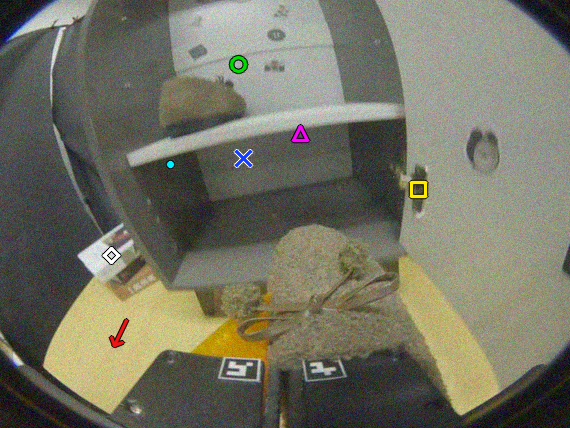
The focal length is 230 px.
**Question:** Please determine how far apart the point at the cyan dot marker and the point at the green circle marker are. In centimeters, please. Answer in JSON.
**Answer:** {"result_cm": 26.7}

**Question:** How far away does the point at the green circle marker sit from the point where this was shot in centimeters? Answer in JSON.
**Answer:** {"result_cm": 37.2}

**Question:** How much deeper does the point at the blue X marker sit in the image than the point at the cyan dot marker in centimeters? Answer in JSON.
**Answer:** {"result_cm": 14.1}

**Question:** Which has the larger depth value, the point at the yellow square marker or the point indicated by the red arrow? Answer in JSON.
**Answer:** {"result": "point indicated by the red arrow"}

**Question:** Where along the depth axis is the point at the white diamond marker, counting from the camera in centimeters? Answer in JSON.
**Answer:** {"result_cm": 39.5}

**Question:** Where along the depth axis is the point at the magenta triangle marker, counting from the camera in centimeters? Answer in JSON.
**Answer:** {"result_cm": 46.9}

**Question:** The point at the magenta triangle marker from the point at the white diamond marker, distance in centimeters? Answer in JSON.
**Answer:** {"result_cm": 50.8}

